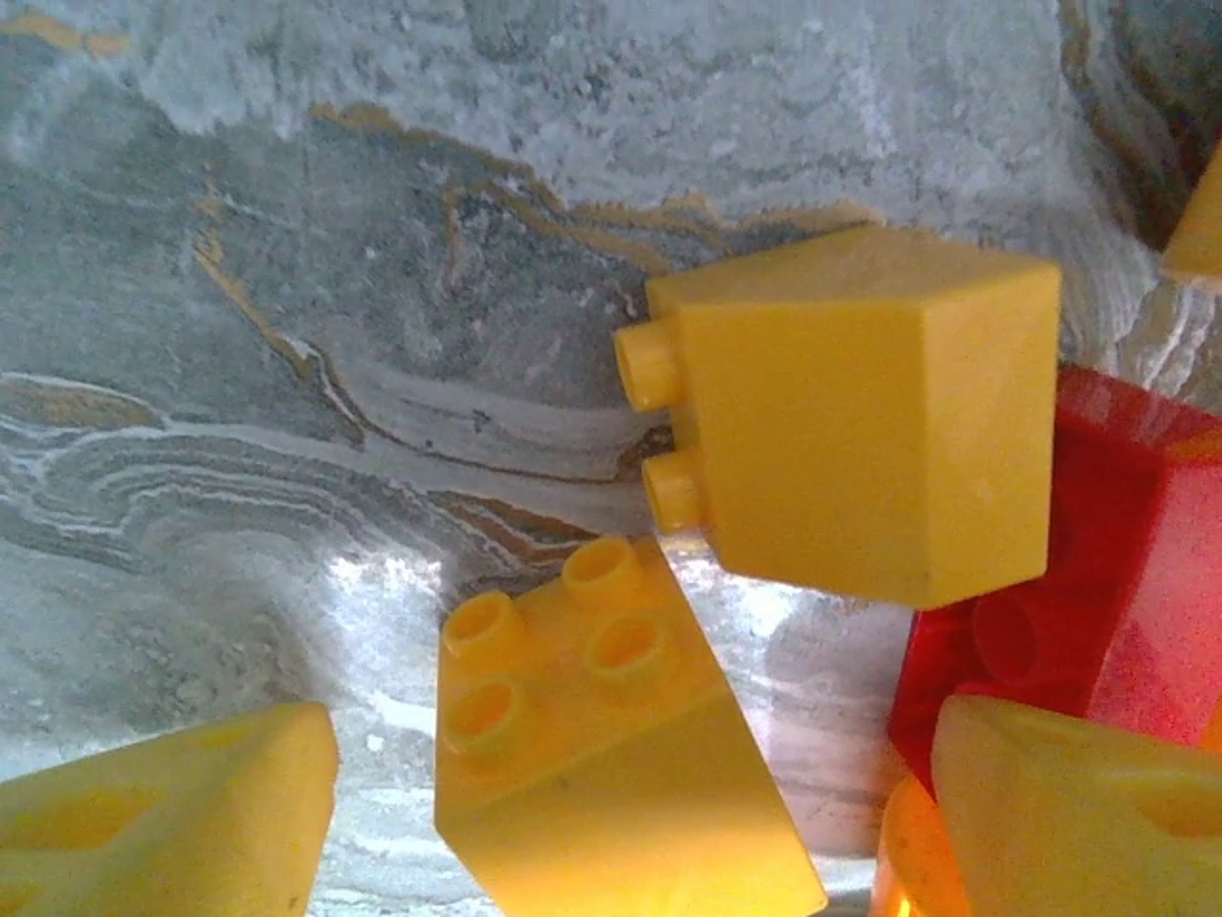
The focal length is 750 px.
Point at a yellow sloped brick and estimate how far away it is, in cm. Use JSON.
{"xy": [594, 747], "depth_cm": 7.2}
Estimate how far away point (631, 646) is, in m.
0.080
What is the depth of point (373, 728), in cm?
10.3
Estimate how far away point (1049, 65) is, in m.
0.086
